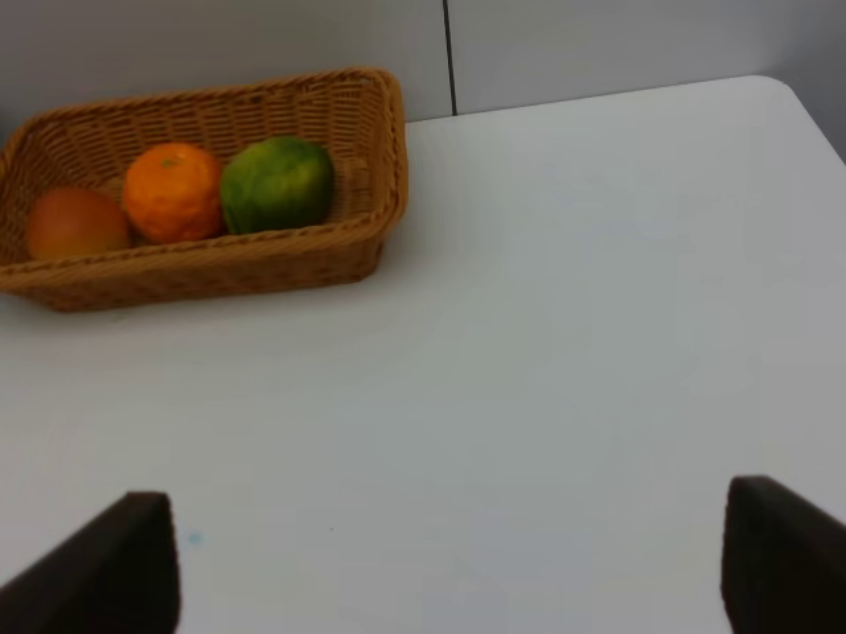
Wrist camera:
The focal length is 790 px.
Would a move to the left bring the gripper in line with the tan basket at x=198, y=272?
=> yes
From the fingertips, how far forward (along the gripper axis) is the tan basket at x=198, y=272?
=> 38.4 centimeters
